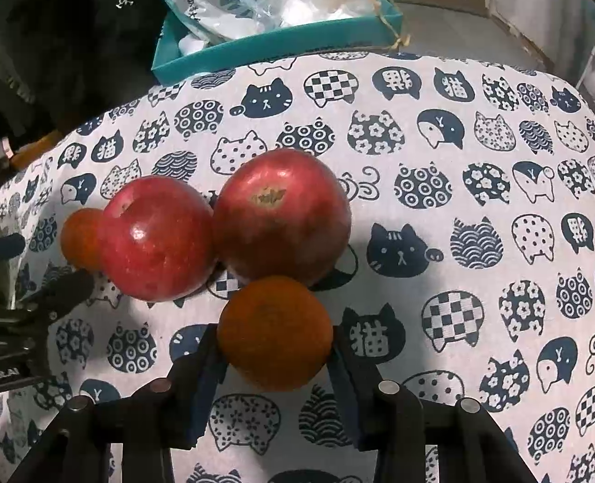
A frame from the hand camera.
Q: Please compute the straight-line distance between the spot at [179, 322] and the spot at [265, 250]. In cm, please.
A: 8.5
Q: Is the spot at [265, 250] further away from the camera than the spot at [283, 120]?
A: No.
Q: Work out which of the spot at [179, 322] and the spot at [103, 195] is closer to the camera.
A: spot at [179, 322]
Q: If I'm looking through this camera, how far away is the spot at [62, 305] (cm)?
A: 10.5
